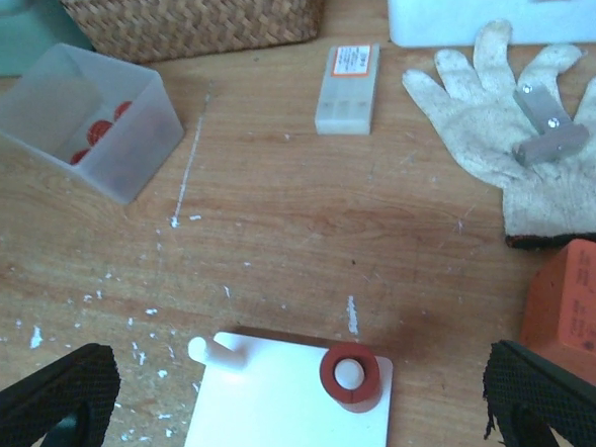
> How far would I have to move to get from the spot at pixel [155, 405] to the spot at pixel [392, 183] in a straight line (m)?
0.240 m
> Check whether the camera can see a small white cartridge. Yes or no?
Yes
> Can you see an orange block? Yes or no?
Yes
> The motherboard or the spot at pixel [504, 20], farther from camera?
Not found
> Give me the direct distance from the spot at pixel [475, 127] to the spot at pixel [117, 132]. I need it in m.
0.289 m
